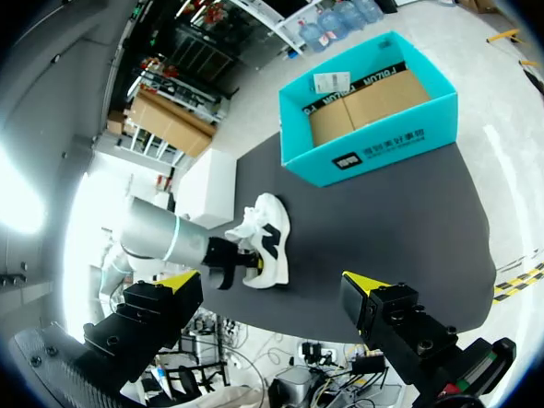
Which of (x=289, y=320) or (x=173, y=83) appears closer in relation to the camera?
(x=289, y=320)

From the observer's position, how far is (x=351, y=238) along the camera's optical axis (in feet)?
1.405

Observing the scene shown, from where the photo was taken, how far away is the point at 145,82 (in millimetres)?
2289

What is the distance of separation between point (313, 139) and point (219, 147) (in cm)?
273.6

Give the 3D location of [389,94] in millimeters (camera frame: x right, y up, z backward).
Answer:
(331, 310, -413)

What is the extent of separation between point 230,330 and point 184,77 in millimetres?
3963

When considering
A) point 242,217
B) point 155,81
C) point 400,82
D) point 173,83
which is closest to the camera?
point 400,82

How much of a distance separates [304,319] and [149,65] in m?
4.010

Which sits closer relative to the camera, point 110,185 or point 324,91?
point 324,91

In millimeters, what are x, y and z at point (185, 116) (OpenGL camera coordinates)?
(-1566, 1596, -3054)

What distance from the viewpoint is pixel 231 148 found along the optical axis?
2.694m

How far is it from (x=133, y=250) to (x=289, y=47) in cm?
343.5

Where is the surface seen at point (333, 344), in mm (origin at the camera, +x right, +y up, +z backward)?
(369, -845, -906)

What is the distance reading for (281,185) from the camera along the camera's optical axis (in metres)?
0.642

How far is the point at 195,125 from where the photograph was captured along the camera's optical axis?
326.1cm

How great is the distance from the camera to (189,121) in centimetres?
314.5

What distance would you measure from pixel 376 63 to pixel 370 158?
0.310 m

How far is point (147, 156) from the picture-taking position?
4251 millimetres

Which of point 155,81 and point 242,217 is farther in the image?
point 155,81

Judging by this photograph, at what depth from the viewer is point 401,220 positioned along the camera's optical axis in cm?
35.2

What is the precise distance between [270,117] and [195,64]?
3.904 meters

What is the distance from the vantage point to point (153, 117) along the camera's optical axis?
281.1 centimetres

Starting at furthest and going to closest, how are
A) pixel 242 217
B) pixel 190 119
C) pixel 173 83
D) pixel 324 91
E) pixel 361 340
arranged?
pixel 190 119 > pixel 173 83 > pixel 242 217 > pixel 324 91 > pixel 361 340
